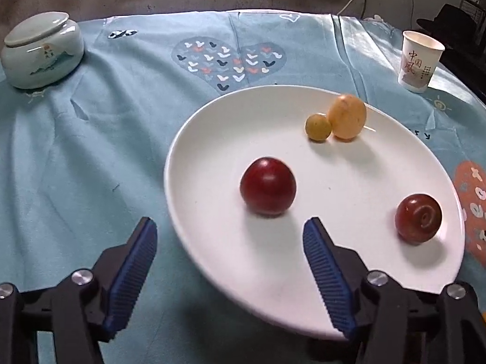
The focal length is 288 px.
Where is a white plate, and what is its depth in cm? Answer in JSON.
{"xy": [369, 149], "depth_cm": 27.5}
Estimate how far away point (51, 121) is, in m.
0.29
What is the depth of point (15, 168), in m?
0.23
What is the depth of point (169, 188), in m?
0.19
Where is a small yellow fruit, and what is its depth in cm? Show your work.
Position in the image: (318, 127)
Edge pixels: (313, 114), (322, 142)
Apparent span = sqrt((322 - 313)**2 + (142 - 114)**2) = 29 px
True span ~ 2.9 cm
Depth = focal length * true span / apparent span = 288 * 2.9 / 29 = 28.8 cm
